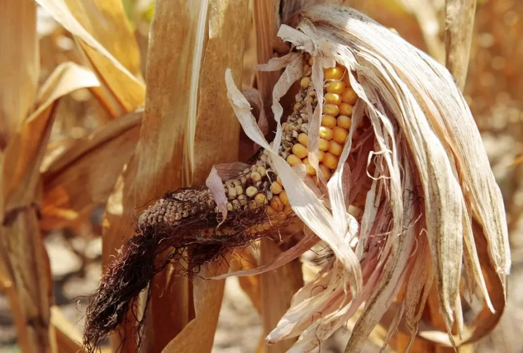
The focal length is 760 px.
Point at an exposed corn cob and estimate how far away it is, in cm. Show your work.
Pixel: (290, 150)
Edge pixels: (142, 224), (357, 96)
Size in the image = sqrt((357 - 142)**2 + (224 - 96)**2) = 250 px
Real size ~ 14.1 cm
Depth = focal length * real size / size in the image = 760 * 14.1 / 250 = 42.9 cm
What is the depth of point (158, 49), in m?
0.453
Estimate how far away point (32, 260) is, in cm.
55.1
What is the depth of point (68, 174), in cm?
57.8
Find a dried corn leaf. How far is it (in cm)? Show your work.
Pixel: (39, 135)
Edge pixels: (6, 211), (73, 63)
Size in the image = sqrt((73 - 6)**2 + (211 - 63)**2) = 162 px
Real size ~ 11.9 cm
Depth = focal length * real size / size in the image = 760 * 11.9 / 162 = 55.8 cm
